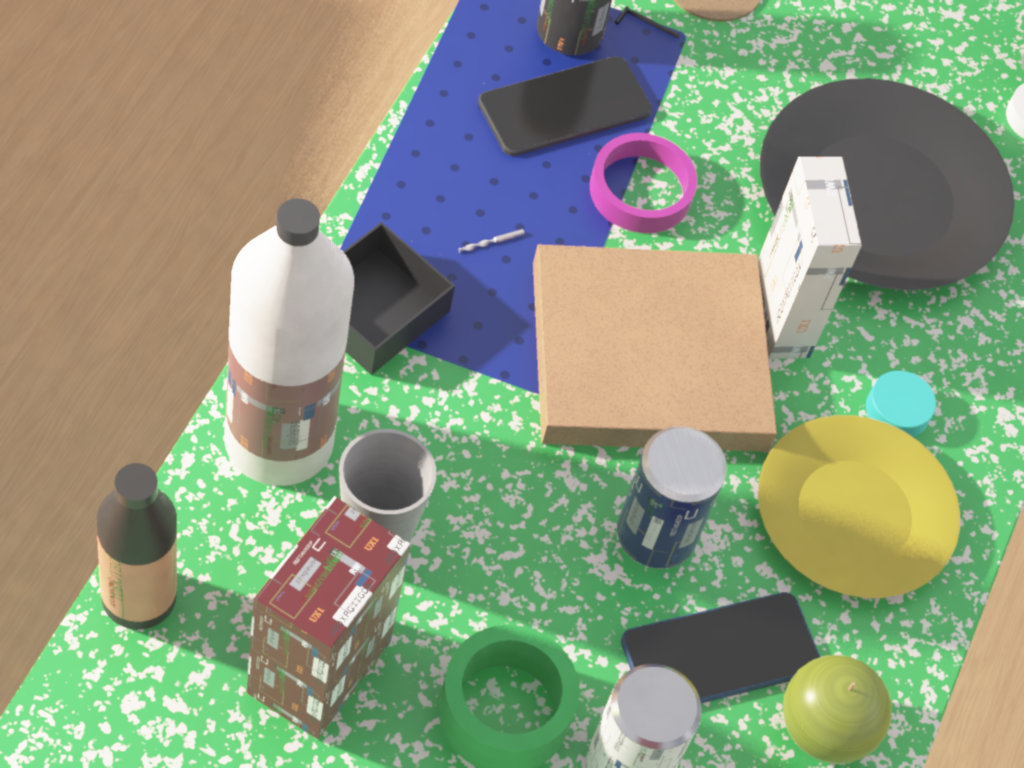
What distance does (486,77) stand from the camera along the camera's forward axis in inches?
80.84

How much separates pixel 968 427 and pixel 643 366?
0.944 feet

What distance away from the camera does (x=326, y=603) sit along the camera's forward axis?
5.181ft

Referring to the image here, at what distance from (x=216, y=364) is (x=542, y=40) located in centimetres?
85.7

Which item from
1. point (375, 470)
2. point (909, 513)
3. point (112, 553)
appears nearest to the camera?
point (112, 553)

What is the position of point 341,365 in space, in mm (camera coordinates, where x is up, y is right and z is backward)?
(14, -129, -1711)

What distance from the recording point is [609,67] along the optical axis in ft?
6.783

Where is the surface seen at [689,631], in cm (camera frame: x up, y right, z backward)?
(-19.5, 14.0, -178.2)

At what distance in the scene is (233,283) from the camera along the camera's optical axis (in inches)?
64.03

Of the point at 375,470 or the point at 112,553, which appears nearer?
the point at 112,553

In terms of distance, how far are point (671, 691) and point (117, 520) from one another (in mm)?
414

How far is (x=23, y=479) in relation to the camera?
8.747 feet

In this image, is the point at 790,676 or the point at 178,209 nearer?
the point at 790,676

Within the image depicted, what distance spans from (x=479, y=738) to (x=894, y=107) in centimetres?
75.7

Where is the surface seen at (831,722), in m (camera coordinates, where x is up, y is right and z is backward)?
(-0.253, 0.238, -1.692)

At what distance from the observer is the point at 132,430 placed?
8.920ft

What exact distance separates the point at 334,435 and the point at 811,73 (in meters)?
0.607

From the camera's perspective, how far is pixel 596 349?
6.167 ft

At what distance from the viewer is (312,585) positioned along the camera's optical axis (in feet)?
5.200

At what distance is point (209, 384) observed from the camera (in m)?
2.765

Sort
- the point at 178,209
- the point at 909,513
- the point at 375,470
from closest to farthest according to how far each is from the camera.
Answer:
the point at 375,470, the point at 909,513, the point at 178,209

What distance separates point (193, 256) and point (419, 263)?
1.014 m
